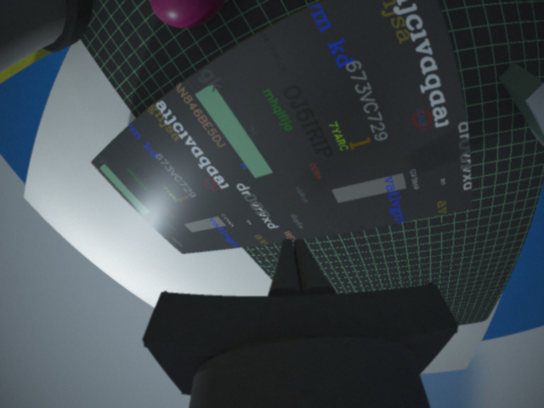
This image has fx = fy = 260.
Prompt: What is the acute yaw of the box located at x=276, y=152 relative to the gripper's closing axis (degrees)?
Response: 30 degrees.

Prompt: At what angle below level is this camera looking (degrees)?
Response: 42 degrees.

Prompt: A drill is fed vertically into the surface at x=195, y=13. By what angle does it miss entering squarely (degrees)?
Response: 51 degrees.

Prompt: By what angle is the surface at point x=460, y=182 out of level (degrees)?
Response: 0 degrees.

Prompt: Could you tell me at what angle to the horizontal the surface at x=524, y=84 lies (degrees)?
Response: 90 degrees.

